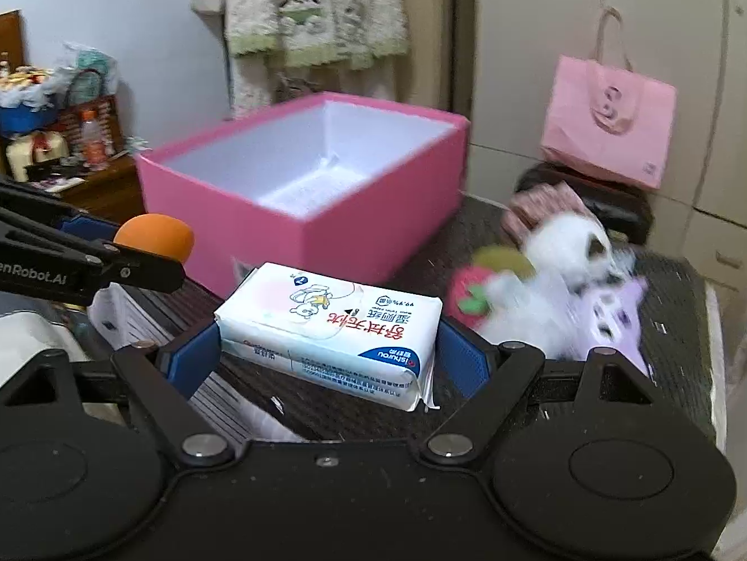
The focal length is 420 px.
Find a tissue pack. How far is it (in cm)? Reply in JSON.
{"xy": [365, 342], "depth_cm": 12.1}
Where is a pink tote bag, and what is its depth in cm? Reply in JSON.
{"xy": [610, 119], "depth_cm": 77.2}
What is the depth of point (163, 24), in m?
1.323
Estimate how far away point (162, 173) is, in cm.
32.1
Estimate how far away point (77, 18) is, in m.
1.088
